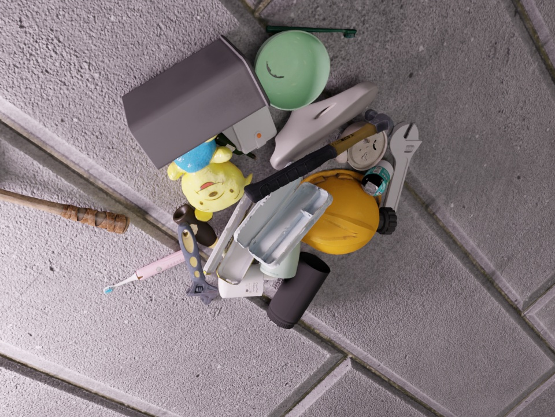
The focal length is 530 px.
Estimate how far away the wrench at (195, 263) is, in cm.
117.5
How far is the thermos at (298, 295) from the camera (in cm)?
130.3
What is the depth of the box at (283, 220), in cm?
109.8
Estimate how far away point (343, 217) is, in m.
1.15
